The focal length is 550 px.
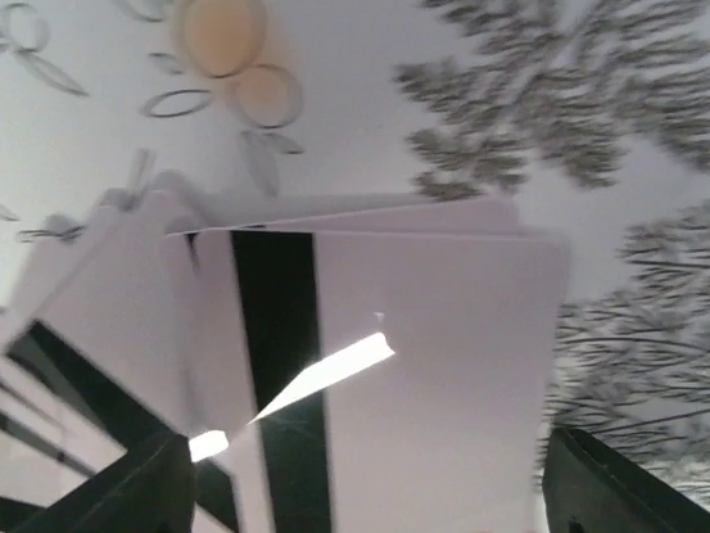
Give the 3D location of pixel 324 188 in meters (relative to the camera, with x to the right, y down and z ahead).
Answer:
(-0.004, -0.011, 0.080)

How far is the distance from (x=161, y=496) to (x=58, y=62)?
0.215 ft

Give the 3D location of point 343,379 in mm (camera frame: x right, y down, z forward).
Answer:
(-2, 20, 98)

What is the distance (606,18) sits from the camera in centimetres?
6.1

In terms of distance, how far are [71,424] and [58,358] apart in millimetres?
19

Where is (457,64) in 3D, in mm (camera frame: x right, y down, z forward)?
(13, -25, 67)

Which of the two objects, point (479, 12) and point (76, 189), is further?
point (76, 189)

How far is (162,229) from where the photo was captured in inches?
3.55

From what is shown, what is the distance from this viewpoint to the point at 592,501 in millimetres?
77

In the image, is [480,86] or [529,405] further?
[529,405]

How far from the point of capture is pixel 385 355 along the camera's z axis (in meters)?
0.093

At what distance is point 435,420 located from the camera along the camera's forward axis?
98 mm

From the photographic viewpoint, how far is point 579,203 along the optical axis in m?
0.073

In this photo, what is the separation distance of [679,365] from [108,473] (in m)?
0.084

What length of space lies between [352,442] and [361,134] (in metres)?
0.060

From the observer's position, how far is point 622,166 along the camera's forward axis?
6.9cm

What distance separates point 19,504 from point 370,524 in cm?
9.6

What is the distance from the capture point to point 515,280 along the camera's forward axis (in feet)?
0.263

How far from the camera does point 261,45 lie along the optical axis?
0.235 feet
